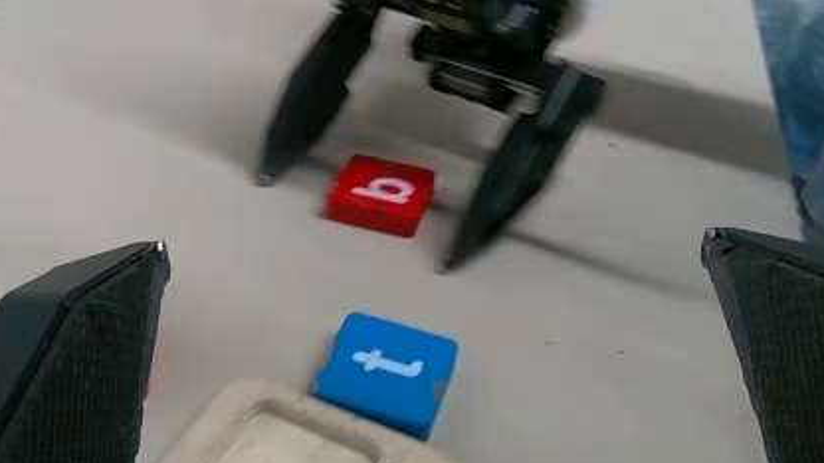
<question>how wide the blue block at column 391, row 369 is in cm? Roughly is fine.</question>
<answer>That'd be about 3 cm.</answer>
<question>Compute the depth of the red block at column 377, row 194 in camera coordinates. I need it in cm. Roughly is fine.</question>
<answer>I'd estimate 25 cm.</answer>
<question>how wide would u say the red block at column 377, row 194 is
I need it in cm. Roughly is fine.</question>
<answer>3 cm or so.</answer>
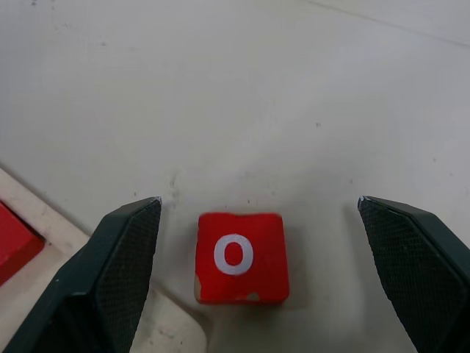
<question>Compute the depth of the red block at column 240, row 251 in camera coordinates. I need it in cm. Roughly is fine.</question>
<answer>I'd estimate 10 cm.</answer>
